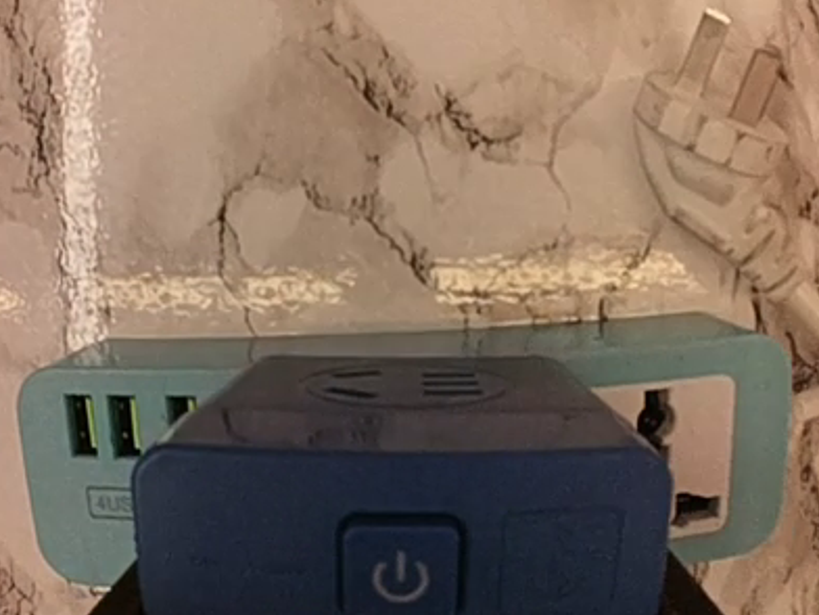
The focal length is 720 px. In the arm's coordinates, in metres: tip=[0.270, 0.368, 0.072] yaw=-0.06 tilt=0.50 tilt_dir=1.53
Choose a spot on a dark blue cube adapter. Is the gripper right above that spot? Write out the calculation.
Dark blue cube adapter: pixel (383, 540)
Where the gripper would land: (381, 586)
Offset right in the image ≈ 0.000 m
Offset up in the image ≈ 0.018 m
Image right, in the arm's axes = (cos(yaw), sin(yaw)) = (cos(-0.06), sin(-0.06)) = (0.998, -0.060)
Image up, in the arm's axes = (-sin(yaw), cos(yaw)) = (0.060, 0.998)
Move = offset right × image right + offset up × image up = 0.000 × (0.998, -0.060) + 0.018 × (0.060, 0.998) = (0.001, 0.018) m
New position = tip + move = (0.270, 0.368) + (0.001, 0.018) = (0.271, 0.386) m
Distance to move = √(0.001² + 0.018²) = 0.018 m
Lined up (within 0.02 m)? 0.018 < 0.02, so yes
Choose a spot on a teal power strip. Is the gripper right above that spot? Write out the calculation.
Teal power strip: pixel (90, 408)
Where the gripper would land: (381, 586)
Offset right in the image ≈ -0.057 m
Offset up in the image ≈ 0.017 m
Image right, in the arm's axes = (cos(yaw), sin(yaw)) = (cos(-0.06), sin(-0.06)) = (0.998, -0.060)
Image up, in the arm's axes = (-sin(yaw), cos(yaw)) = (0.060, 0.998)
Move = offset right × image right + offset up × image up = -0.057 × (0.998, -0.060) + 0.017 × (0.060, 0.998) = (-0.056, 0.020) m
New position = tip + move = (0.270, 0.368) + (-0.056, 0.020) = (0.214, 0.388) m
Distance to move = √((-0.056)² + 0.020²) = 0.059 m
Lined up (within 0.02 m)? 0.059 ≥ 0.02, so no
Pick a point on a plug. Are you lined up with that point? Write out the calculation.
Plug: pixel (709, 157)
Where the gripper would land: (381, 586)
Offset right in the image ≈ 0.073 m
Offset up in the image ≈ 0.068 m
Image right, in the arm's axes = (cos(yaw), sin(yaw)) = (cos(-0.06), sin(-0.06)) = (0.998, -0.060)
Image up, in the arm's axes = (-sin(yaw), cos(yaw)) = (0.060, 0.998)
Move = offset right × image right + offset up × image up = 0.073 × (0.998, -0.060) + 0.068 × (0.060, 0.998) = (0.077, 0.063) m
New position = tip + move = (0.270, 0.368) + (0.077, 0.063) = (0.347, 0.431) m
Distance to move = √(0.077² + 0.063²) = 0.099 m
Lined up (within 0.02 m)? 0.099 ≥ 0.02, so no
